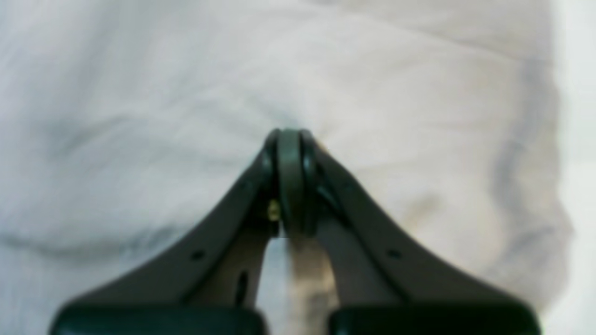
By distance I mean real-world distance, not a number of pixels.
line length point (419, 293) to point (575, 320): 10.6 cm
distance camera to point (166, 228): 11.7 cm
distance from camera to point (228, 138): 11.9 cm
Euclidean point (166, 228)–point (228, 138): 5.0 cm
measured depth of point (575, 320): 9.8 cm
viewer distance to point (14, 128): 12.0 cm
